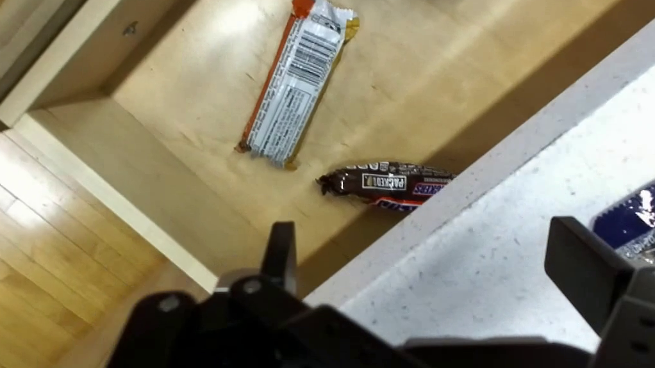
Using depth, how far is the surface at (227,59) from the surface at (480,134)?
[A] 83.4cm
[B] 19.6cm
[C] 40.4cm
[B] 19.6cm
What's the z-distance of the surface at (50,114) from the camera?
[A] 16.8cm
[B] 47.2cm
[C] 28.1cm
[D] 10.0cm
[C] 28.1cm
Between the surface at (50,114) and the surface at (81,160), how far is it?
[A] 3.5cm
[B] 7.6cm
[A] 3.5cm
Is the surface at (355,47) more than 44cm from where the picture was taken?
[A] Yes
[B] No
[B] No
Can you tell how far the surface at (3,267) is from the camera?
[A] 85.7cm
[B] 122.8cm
[B] 122.8cm
